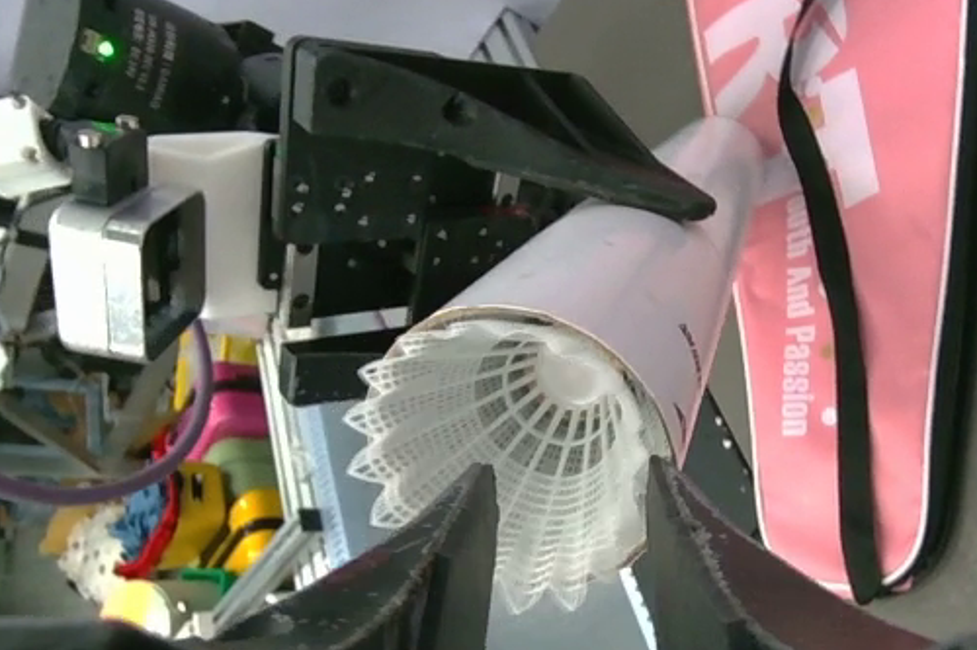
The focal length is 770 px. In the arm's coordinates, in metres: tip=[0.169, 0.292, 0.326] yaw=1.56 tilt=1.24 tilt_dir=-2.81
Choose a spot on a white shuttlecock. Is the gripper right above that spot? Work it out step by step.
White shuttlecock: at (520, 463)
Where the gripper would land: (631, 481)
Error right in the image ≈ -0.030 m
Error up in the image ≈ 0.005 m
Image right, in the arm's axes = (cos(yaw), sin(yaw)) = (cos(1.56), sin(1.56)) = (0.011, 1.000)
Image up, in the arm's axes = (-sin(yaw), cos(yaw)) = (-1.000, 0.011)
Move = error right * image right + error up * image up = -0.030 * (0.011, 1.000) + 0.005 * (-1.000, 0.011) = (-0.005, -0.030) m
Target = tip + move = (0.169, 0.292) + (-0.005, -0.030) = (0.164, 0.262) m
Length of the move = sqrt((-0.005)^2 + (-0.030)^2) = 0.030 m
Lined up (within 0.02 m)? 0.030 >= 0.02, so no
